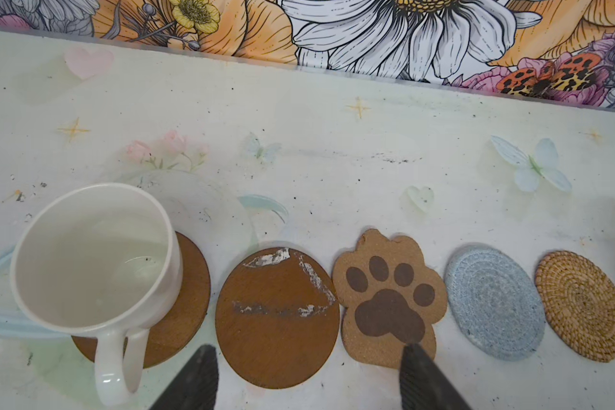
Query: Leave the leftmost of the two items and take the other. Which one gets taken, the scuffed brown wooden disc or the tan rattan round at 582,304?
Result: the tan rattan round
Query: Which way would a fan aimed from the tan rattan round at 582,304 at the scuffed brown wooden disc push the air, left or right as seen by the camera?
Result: left
